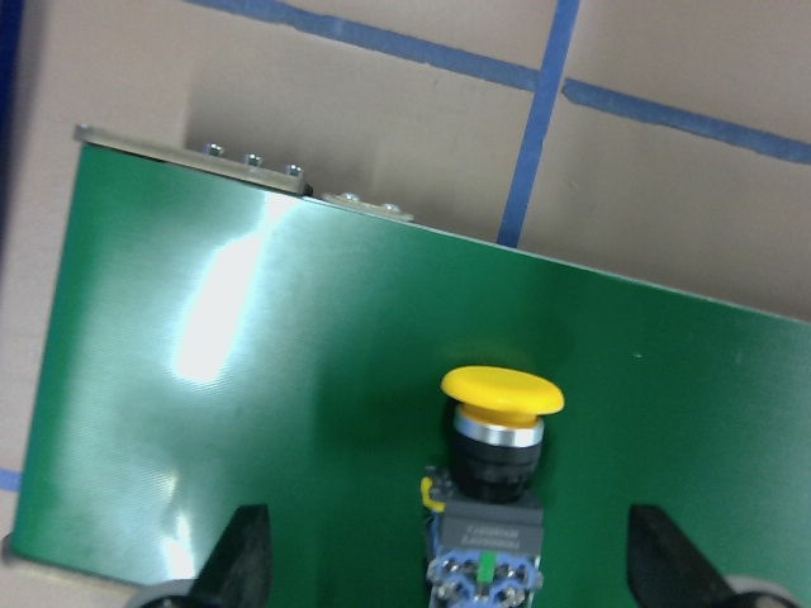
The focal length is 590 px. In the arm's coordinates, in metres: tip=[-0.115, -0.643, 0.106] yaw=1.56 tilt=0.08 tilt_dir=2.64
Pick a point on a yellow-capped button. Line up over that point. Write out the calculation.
Yellow-capped button: at (497, 395)
Spot straight below the gripper: (439, 458)
Gap right in the picture ≈ 0.019 m
Gap up in the picture ≈ 0.025 m
Picture right, in the arm's axes = (cos(yaw), sin(yaw)) = (cos(1.56), sin(1.56)) = (0.011, 1.000)
Picture up, in the arm's axes = (-sin(yaw), cos(yaw)) = (-1.000, 0.011)
Move = gap right * picture right + gap up * picture up = 0.019 * (0.011, 1.000) + 0.025 * (-1.000, 0.011) = (-0.025, 0.019) m
Target = tip + move = (-0.115, -0.643) + (-0.025, 0.019) = (-0.140, -0.624) m
Length of the move = sqrt((-0.025)^2 + 0.019^2) = 0.031 m
Lined up before moving (within 0.02 m)? 0.031 >= 0.02, so no
